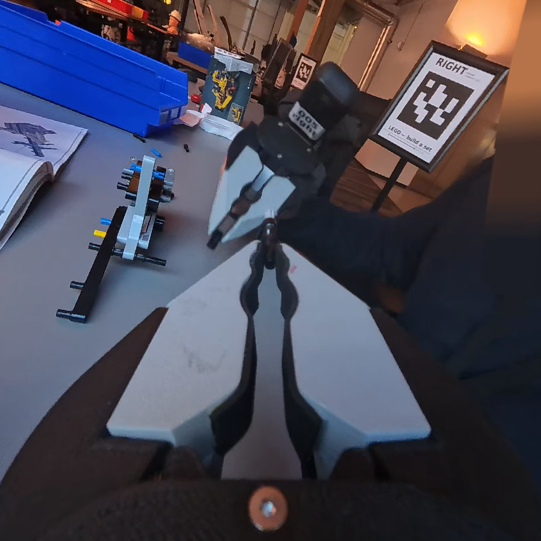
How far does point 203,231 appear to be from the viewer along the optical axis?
37.0 centimetres

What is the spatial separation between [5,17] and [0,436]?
593 mm

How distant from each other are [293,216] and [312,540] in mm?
369

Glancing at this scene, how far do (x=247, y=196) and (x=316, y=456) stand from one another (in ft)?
0.941

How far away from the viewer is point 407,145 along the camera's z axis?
103.7 cm

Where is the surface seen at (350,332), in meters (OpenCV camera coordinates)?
(0.021, 0.016, 0.087)

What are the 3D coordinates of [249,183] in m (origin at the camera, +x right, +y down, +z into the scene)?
(-0.020, -0.082, 0.316)

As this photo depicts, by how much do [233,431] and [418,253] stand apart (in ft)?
1.357

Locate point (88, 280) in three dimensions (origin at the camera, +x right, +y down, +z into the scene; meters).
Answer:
(-0.123, 0.007, 0.224)

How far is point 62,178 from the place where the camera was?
0.349 meters

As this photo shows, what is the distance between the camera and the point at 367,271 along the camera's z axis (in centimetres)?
45.9

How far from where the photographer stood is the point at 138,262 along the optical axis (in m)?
0.280

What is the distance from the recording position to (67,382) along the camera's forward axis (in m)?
0.174

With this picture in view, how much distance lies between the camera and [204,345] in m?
0.083

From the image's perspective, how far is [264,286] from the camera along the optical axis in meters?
0.324

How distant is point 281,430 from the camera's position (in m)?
0.197
